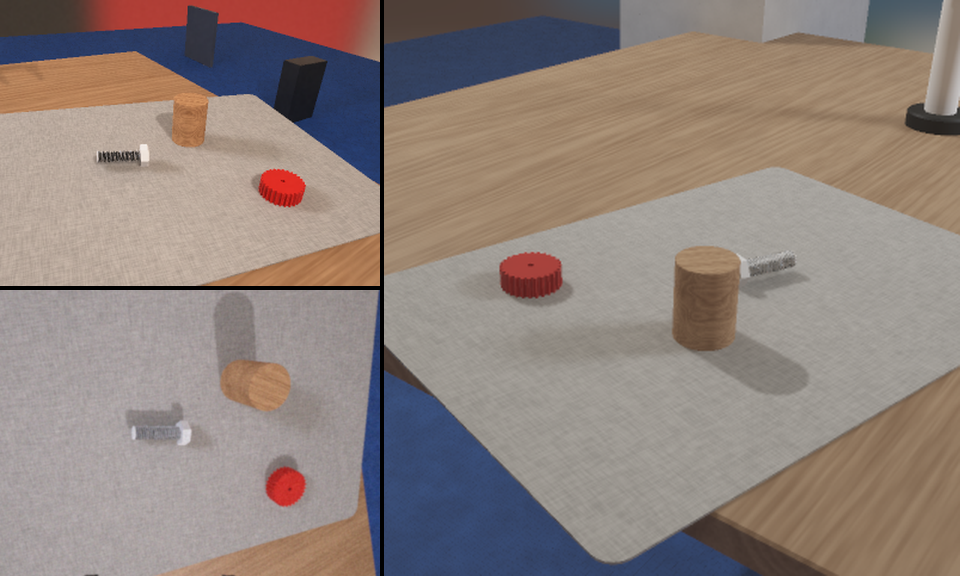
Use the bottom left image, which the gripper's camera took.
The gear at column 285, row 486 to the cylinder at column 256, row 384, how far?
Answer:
Best guess: 17.5 cm.
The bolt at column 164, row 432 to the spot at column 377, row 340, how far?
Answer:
Best guess: 157.3 cm.
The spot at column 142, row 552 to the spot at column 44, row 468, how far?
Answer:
Best guess: 16.7 cm.
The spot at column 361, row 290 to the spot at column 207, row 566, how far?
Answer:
Best guess: 40.9 cm.
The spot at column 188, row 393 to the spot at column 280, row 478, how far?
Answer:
Best guess: 17.1 cm.
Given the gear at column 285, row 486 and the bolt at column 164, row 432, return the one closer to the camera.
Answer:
The bolt, by the look of it.
